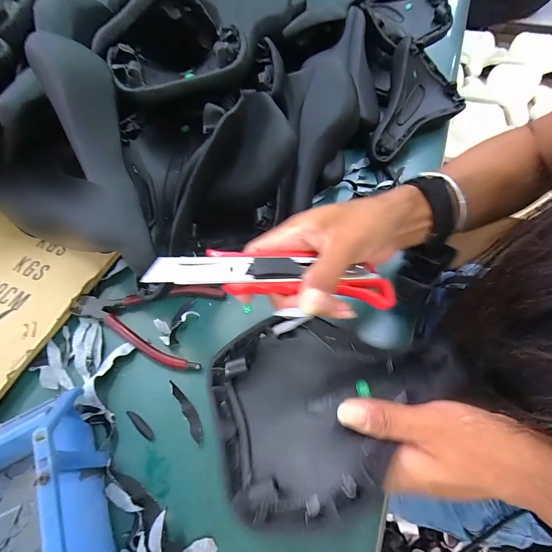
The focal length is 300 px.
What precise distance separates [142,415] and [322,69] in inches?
16.72

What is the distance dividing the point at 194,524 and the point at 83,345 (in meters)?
0.184

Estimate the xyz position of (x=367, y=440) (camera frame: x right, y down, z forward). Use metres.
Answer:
(0.059, 0.106, 0.191)

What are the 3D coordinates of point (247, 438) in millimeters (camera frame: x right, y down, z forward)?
(-20, 112, 206)

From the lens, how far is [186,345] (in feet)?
0.968

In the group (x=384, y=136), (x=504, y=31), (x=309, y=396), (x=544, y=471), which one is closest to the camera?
(x=544, y=471)

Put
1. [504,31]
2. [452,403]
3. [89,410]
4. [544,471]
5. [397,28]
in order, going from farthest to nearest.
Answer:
[504,31], [397,28], [89,410], [452,403], [544,471]

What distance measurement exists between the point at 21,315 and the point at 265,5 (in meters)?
0.617

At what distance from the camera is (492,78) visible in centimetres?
89.9

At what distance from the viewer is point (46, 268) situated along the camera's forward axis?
1.055 ft

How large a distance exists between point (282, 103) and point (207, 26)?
0.359 feet

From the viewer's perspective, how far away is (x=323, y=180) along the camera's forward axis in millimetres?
365

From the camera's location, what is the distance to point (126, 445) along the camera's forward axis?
24.9 centimetres

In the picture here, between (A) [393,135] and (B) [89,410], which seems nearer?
(B) [89,410]

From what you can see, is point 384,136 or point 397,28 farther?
point 397,28

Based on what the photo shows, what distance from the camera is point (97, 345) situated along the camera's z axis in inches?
11.42

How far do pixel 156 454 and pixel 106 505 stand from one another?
0.148ft

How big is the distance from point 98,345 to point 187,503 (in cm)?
16.2

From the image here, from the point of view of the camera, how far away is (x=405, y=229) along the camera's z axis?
9.31 inches

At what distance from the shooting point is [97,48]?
0.287 meters

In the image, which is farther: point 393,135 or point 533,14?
point 533,14

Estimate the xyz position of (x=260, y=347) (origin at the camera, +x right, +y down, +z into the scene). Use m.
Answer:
(-0.012, 0.056, 0.233)

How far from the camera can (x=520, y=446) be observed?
16.2 centimetres
